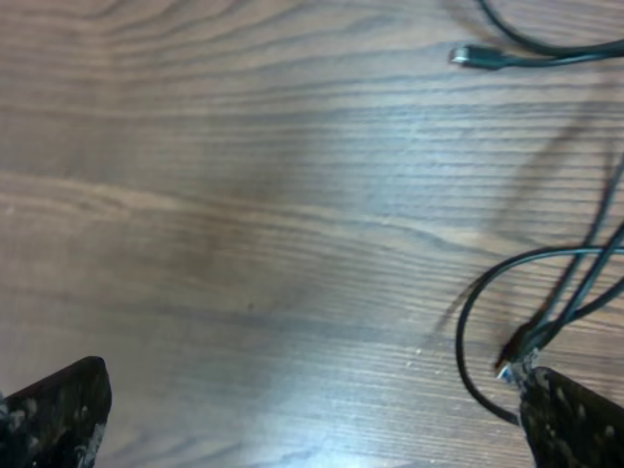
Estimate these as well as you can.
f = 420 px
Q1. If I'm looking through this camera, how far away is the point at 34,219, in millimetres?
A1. Roughly 265mm.

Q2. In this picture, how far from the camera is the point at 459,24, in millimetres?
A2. It's about 245mm away.

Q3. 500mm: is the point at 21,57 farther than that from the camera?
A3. No

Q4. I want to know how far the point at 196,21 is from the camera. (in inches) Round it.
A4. 10in.

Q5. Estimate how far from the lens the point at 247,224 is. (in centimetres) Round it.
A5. 26cm.

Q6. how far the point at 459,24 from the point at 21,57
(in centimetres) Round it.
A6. Roughly 26cm in a straight line.

